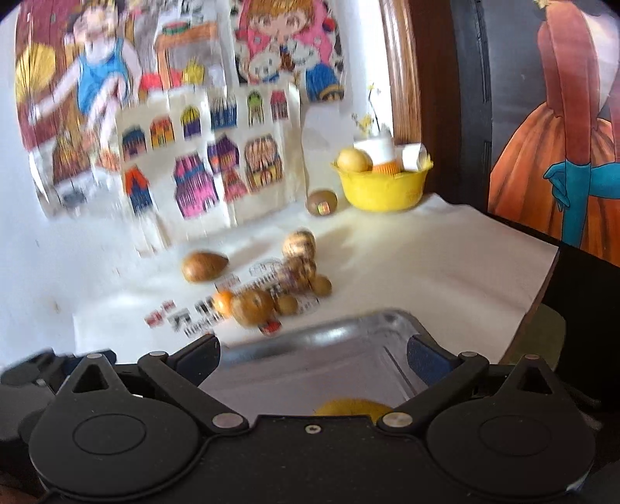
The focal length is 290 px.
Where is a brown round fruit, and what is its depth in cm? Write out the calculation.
Position in the image: (201, 266)
Endpoints: (204, 252), (204, 281)
Size in pixels = 281 - 252 = 29 px
Actual size: about 4.4 cm
Depth = focal length * actual size / size in pixels = 290 * 4.4 / 29 = 44.0 cm
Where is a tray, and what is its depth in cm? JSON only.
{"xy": [291, 373], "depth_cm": 28.1}
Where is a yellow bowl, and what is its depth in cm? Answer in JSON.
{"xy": [369, 191], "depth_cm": 53.1}
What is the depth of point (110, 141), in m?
0.35
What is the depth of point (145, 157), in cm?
39.2
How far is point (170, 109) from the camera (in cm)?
37.8
